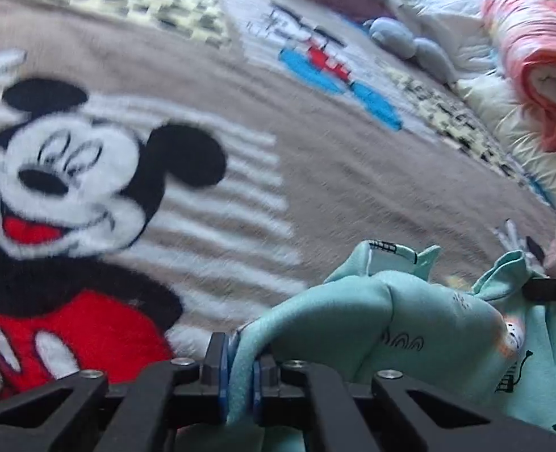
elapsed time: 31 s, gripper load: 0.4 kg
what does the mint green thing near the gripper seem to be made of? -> soft fabric
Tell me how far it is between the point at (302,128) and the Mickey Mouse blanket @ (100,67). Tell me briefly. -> Straight line: 18.5 cm.
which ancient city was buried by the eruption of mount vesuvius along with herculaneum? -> pompeii
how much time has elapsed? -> 31 seconds have elapsed.
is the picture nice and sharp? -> not really, it looks a bit soft and blurry.
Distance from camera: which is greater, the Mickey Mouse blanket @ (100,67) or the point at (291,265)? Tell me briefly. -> It would be the Mickey Mouse blanket @ (100,67).
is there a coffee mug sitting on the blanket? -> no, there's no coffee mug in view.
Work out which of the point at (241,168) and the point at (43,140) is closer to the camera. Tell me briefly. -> The point at (43,140) is nearer.
